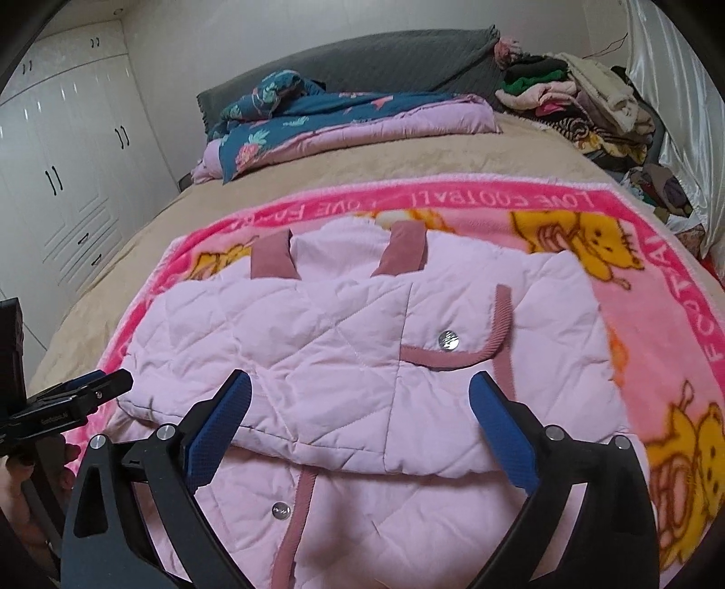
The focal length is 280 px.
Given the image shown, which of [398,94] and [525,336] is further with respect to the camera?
[398,94]

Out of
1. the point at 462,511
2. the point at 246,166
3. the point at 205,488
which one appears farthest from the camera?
the point at 246,166

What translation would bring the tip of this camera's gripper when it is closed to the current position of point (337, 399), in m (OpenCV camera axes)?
(-0.015, 0.027, 0.034)

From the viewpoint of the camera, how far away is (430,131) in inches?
34.76

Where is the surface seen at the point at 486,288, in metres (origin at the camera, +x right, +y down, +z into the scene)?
(0.095, -0.006, 0.195)

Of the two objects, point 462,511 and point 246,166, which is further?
point 246,166

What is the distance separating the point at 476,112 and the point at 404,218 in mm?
831

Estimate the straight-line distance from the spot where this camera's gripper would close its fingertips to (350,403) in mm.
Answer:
42

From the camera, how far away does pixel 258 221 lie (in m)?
0.534

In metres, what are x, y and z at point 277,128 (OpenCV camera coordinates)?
(-0.354, -0.717, 0.992)

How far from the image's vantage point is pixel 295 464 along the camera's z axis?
170 mm

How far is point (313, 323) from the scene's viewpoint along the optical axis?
0.676 feet

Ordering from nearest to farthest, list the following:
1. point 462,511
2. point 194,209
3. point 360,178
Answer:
1. point 462,511
2. point 360,178
3. point 194,209

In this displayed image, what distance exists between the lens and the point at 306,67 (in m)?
1.308

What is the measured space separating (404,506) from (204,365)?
0.594ft

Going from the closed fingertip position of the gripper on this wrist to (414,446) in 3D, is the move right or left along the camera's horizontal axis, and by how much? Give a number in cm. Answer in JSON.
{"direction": "right", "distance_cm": 2.8}

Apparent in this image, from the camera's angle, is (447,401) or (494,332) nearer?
(447,401)

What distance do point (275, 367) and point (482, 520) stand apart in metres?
0.176

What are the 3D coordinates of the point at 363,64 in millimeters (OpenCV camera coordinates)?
(16, -1442, 1272)

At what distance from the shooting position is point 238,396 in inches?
3.94

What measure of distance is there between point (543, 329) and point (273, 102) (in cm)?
138.5

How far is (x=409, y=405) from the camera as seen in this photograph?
15.3cm

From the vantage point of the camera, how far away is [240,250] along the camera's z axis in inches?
18.80

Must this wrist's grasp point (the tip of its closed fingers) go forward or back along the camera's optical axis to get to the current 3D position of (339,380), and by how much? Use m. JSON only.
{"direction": "forward", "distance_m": 0.043}

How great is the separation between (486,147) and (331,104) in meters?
0.735

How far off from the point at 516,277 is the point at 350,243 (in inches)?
7.94

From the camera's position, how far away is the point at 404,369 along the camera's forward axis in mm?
179
